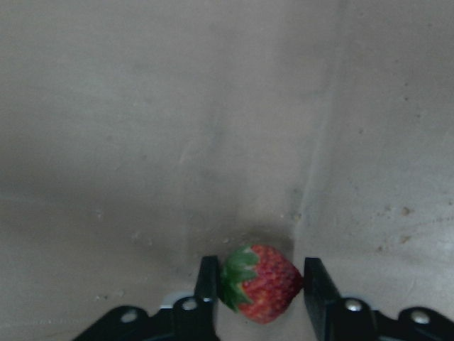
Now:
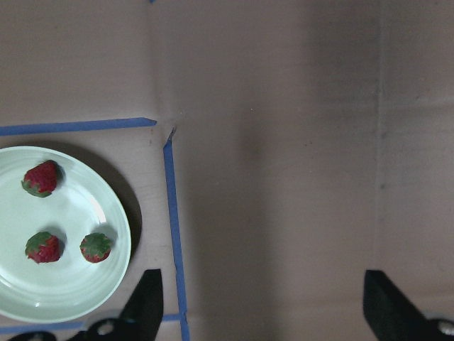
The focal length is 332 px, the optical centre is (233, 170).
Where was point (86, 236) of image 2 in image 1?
out of view
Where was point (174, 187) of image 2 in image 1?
out of view
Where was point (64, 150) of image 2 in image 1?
out of view
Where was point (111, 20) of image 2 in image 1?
out of view
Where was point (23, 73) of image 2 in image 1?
out of view
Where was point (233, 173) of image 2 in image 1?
out of view
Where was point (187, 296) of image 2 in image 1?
out of view
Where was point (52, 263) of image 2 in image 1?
out of view
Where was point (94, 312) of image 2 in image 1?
out of view
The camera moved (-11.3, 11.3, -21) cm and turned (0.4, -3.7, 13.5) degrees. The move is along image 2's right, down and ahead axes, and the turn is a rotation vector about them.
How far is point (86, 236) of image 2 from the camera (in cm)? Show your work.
In image 1: out of view, so can't triangulate
Estimated depth: about 36.2 cm
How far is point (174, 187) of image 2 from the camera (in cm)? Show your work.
In image 1: out of view, so can't triangulate
Estimated depth: about 37.0 cm
